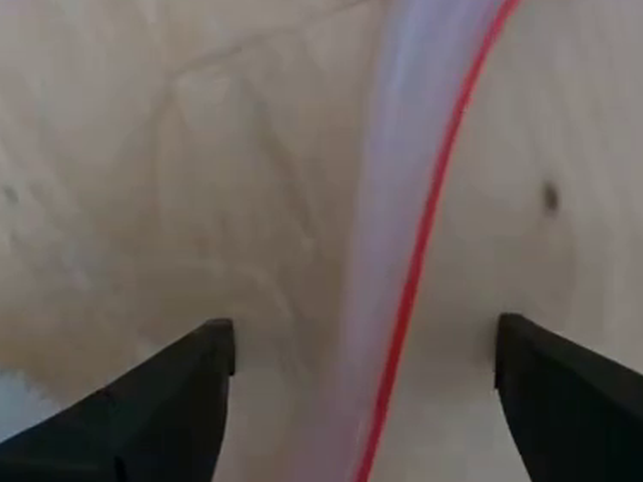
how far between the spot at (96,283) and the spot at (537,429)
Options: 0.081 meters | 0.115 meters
0.081 meters
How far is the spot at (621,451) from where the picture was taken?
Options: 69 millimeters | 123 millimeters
69 millimeters
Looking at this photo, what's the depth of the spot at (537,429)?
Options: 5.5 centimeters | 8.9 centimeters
8.9 centimeters
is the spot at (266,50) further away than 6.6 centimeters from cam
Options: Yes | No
Yes
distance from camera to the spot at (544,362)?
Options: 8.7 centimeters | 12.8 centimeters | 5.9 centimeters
8.7 centimeters
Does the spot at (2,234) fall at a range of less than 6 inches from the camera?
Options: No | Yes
Yes
